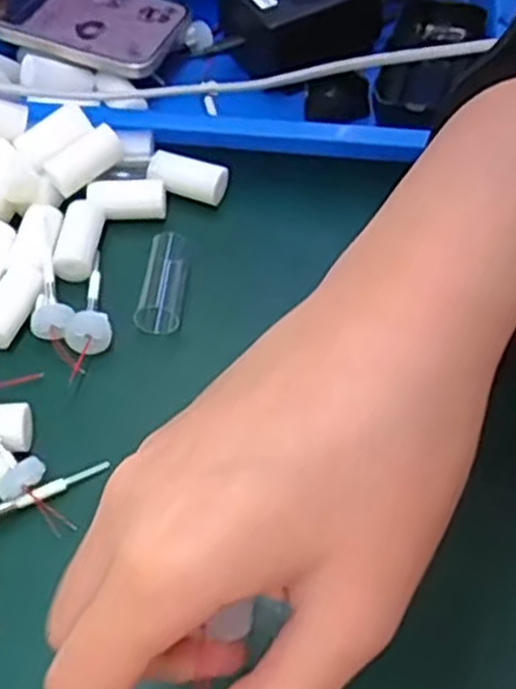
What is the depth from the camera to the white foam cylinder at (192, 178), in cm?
42.2
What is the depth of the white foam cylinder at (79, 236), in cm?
40.6
